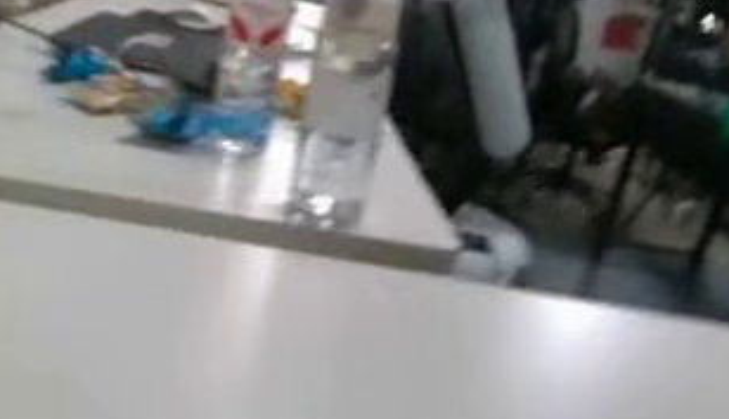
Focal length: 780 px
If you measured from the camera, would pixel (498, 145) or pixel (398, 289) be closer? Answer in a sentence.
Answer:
Of pixel (498, 145) and pixel (398, 289), nearest the camera position is pixel (398, 289).
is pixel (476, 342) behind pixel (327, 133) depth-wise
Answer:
No
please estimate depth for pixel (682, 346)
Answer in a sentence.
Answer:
Measured from the camera, pixel (682, 346) is 56.5 cm away.
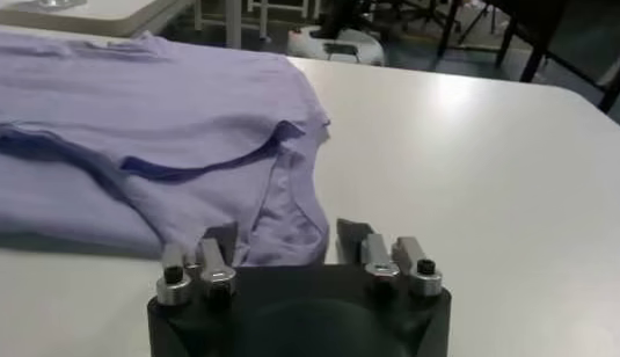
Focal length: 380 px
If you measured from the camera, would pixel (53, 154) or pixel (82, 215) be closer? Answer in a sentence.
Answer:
Of pixel (53, 154) and pixel (82, 215), nearest the camera position is pixel (82, 215).
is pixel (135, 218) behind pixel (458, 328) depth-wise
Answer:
Yes
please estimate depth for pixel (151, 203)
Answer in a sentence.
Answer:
Measured from the camera, pixel (151, 203) is 24.5 cm away.
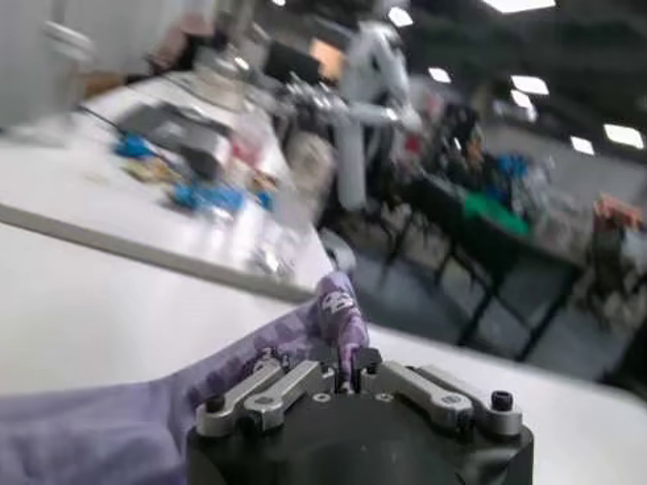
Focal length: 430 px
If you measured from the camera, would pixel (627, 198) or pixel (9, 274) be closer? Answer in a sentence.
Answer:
Of pixel (627, 198) and pixel (9, 274), nearest the camera position is pixel (9, 274).
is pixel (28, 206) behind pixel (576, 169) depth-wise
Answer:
No
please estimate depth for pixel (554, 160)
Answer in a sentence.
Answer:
Measured from the camera, pixel (554, 160) is 533.0 cm away.
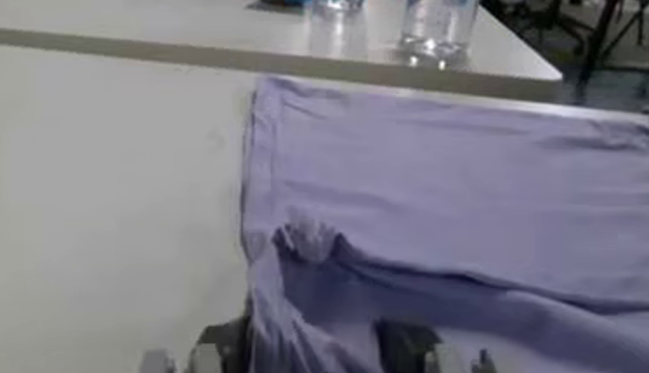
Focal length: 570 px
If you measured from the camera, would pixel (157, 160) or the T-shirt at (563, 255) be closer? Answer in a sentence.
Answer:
Of pixel (157, 160) and the T-shirt at (563, 255), nearest the camera position is the T-shirt at (563, 255).
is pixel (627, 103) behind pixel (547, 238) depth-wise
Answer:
Yes
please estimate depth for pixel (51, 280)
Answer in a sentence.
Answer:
Measured from the camera, pixel (51, 280) is 24.5 cm away.
